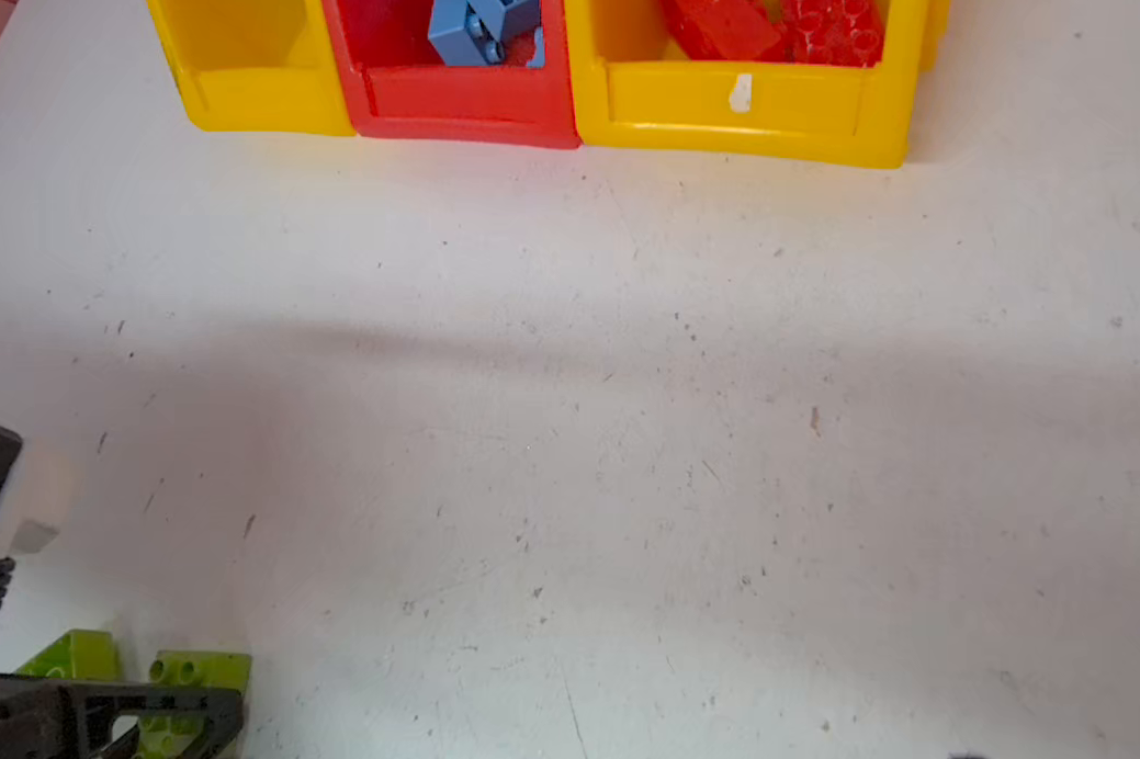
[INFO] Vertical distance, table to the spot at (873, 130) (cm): 4
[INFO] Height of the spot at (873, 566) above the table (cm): 0
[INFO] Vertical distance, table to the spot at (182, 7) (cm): 6
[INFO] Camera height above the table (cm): 25
